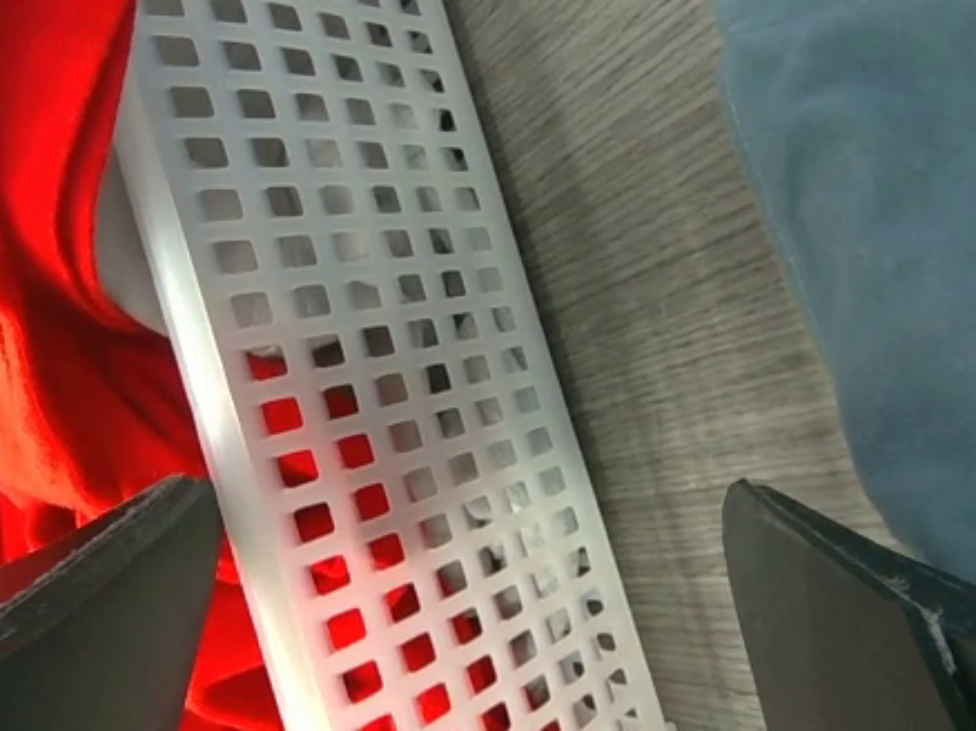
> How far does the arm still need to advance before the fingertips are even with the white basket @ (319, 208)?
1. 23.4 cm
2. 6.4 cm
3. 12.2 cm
2. 6.4 cm
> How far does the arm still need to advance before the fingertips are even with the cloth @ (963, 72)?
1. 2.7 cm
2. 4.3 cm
2. 4.3 cm
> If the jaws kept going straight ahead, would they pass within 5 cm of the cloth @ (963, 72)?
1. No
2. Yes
1. No
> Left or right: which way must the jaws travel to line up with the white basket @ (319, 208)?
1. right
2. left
2. left
